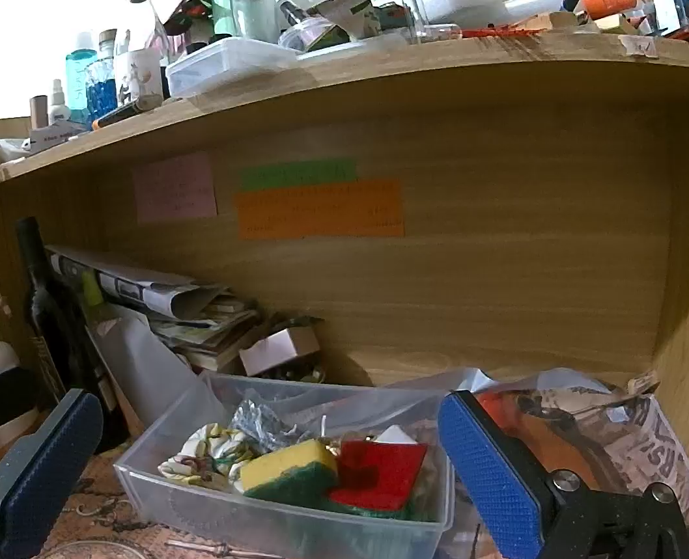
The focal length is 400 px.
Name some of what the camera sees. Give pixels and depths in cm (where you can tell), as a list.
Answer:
- crowded shelf (344, 80): 19.6 cm
- crumpled patterned cloth (200, 454): 28.5 cm
- clear plastic bin (214, 509)
- dark bottle (50, 320): 34.6 cm
- yellow-and-green sponge (288, 468): 24.6 cm
- red-and-green sponge (376, 472): 27.1 cm

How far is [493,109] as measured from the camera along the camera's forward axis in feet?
1.182

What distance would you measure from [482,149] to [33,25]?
0.775 m

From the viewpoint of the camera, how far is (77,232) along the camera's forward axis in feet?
1.658

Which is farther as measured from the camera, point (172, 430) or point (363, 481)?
point (172, 430)

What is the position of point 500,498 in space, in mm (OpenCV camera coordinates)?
(38, 49, 77)

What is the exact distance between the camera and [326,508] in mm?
248

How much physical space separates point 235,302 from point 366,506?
1.070 ft

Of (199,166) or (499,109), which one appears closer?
(499,109)

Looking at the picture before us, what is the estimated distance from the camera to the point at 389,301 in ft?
1.518

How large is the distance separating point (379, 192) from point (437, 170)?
0.068m

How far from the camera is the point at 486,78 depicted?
21.0 centimetres

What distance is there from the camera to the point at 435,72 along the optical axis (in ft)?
0.618

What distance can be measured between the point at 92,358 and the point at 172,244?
21.2cm

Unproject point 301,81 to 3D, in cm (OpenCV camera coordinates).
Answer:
(-2.0, -11.0, 20.3)

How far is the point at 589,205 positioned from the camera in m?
0.357

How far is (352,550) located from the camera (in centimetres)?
23.5

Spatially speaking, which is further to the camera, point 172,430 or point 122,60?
point 172,430
